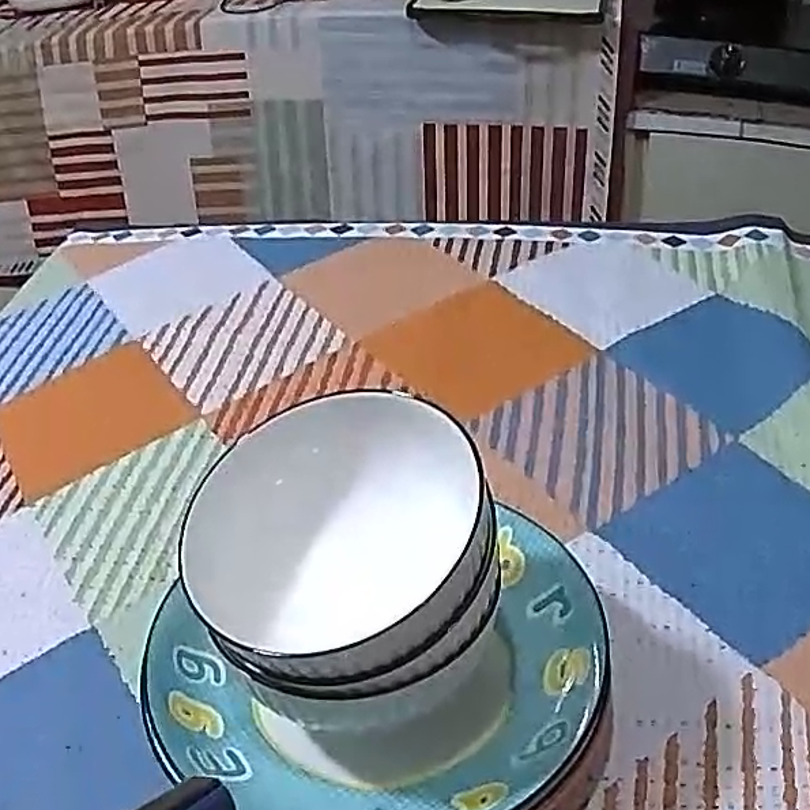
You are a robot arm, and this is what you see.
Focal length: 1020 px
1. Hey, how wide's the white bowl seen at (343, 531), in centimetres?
Probably around 11.7 cm.
